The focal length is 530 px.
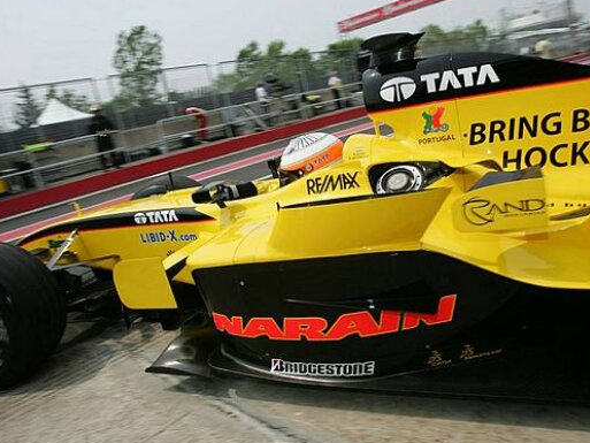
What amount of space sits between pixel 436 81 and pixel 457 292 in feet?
5.95

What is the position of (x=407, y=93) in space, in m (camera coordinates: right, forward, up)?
(0.75, 3.58, 0.86)

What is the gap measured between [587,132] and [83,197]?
8972 millimetres

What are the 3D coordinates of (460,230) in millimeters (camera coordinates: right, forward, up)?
(681, 2222, -37)

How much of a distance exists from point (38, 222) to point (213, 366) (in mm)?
6713

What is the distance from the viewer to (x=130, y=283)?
10.8 feet

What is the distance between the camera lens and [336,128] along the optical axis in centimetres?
1472

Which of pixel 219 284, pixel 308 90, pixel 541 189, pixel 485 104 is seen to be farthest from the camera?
pixel 308 90

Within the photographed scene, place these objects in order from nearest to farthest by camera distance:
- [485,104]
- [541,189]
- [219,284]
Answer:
[541,189] < [219,284] < [485,104]

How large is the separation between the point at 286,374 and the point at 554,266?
4.08 ft

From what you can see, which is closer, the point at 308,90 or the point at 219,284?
the point at 219,284

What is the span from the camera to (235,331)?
263 centimetres

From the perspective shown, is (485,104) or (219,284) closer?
(219,284)

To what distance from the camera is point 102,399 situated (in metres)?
2.75

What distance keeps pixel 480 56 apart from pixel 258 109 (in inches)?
489

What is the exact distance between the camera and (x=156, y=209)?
3399 millimetres

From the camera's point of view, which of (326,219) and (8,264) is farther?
(8,264)

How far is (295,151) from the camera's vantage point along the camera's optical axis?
11.5 feet

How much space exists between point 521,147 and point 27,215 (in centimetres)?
842

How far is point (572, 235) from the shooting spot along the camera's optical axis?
6.96 ft

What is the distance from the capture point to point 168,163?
40.0 ft

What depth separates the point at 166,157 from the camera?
40.5 ft

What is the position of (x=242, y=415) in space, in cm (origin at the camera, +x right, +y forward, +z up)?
(-24, 244, -89)
